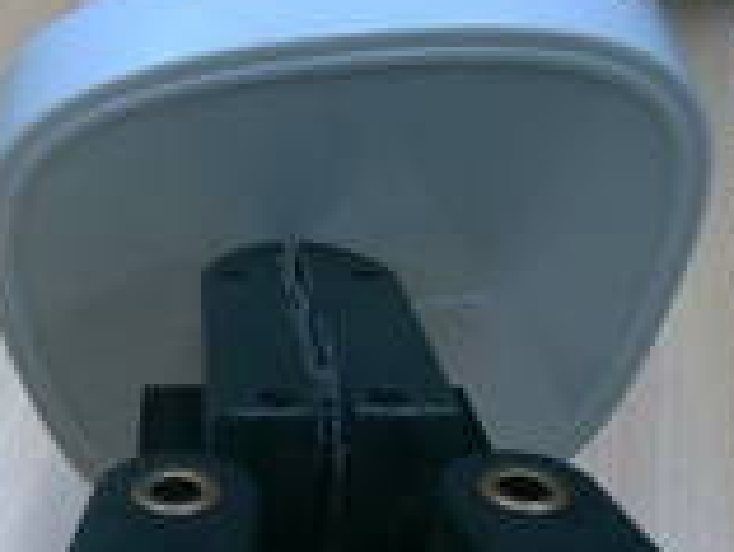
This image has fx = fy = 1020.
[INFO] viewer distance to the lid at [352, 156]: 12 centimetres
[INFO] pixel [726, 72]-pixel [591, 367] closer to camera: pixel [591, 367]
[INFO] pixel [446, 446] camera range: 9 centimetres
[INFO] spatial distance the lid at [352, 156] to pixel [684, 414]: 19 centimetres
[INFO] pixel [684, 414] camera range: 29 centimetres
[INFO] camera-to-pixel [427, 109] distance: 12 centimetres
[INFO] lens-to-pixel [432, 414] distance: 9 centimetres
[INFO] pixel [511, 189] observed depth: 13 centimetres
